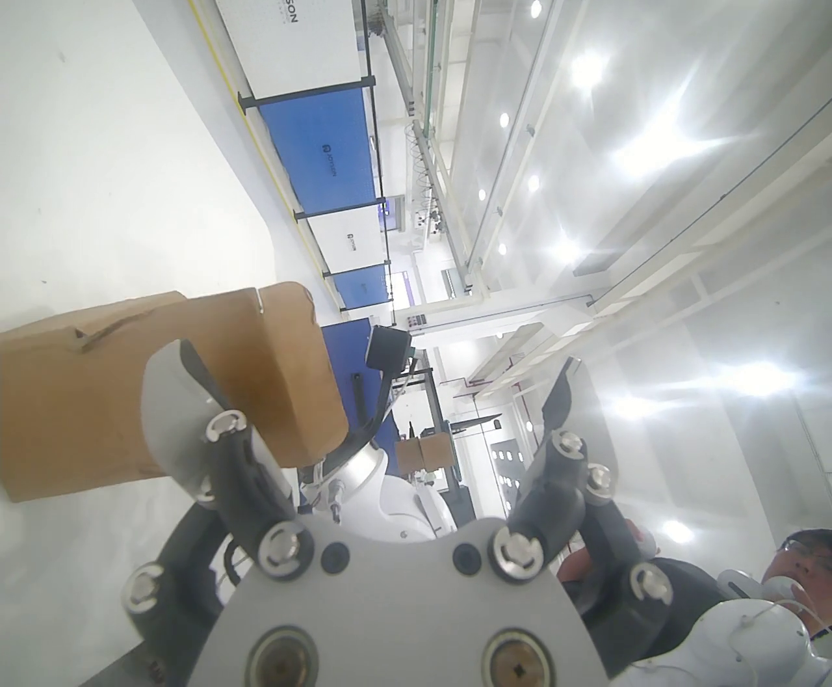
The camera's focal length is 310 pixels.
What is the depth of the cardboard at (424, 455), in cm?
77.5
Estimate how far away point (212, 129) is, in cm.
204.1
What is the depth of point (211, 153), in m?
0.461
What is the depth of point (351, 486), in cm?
25.3
